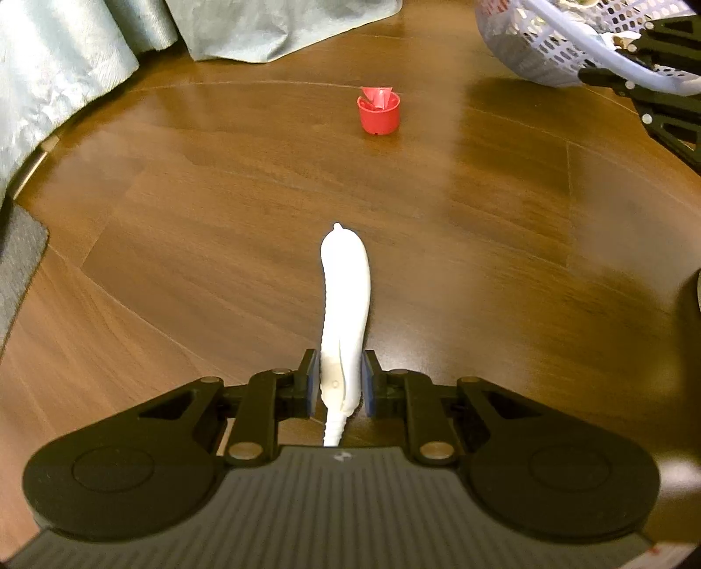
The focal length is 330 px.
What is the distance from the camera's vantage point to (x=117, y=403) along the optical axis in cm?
17.0

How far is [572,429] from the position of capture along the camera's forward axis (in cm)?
5.9

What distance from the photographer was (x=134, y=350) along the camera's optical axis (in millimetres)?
184

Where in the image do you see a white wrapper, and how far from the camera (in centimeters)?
[345, 307], 16.3 centimeters

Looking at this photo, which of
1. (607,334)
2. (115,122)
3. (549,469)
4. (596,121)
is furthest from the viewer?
(115,122)

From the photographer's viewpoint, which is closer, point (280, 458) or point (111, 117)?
point (280, 458)

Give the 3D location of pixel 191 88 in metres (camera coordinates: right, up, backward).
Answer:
(-0.192, 0.238, -0.305)

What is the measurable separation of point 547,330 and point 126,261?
11.52 inches

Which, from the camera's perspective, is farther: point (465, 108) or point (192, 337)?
point (465, 108)

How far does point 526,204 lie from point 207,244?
0.221 meters

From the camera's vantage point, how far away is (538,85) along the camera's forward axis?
0.256 meters

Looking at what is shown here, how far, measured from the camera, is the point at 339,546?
0.131 ft

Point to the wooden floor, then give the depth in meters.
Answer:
(219, 245), 0.207 meters

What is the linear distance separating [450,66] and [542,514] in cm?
36.1

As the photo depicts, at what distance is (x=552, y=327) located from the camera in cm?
16.6

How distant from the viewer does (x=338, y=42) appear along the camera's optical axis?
31.3cm

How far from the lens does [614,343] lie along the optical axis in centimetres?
15.5

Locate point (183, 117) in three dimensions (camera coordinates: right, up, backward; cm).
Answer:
(-17.6, 17.8, -27.9)

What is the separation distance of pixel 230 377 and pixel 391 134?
20.7 centimetres

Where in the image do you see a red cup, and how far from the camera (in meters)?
(376, 114), 0.224 meters
